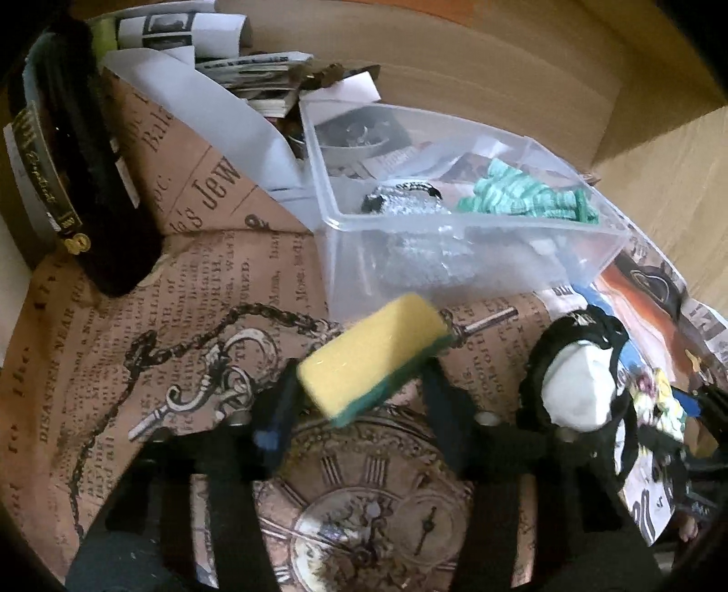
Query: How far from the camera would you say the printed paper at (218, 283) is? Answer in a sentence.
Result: Its depth is about 15.7 cm.
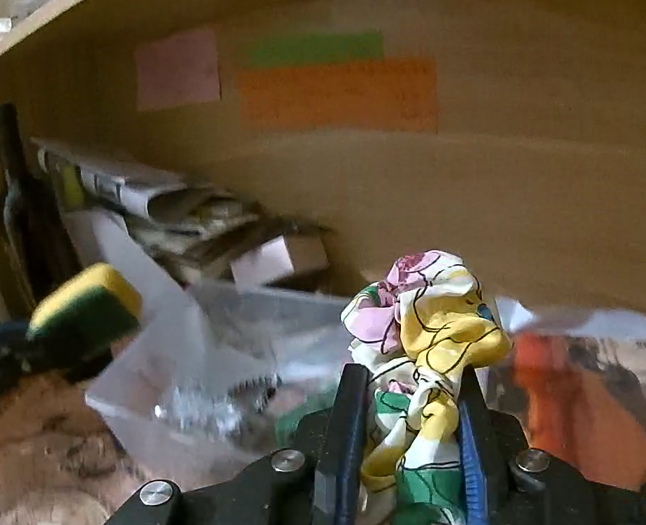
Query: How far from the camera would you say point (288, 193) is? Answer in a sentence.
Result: Its depth is about 44.9 cm.
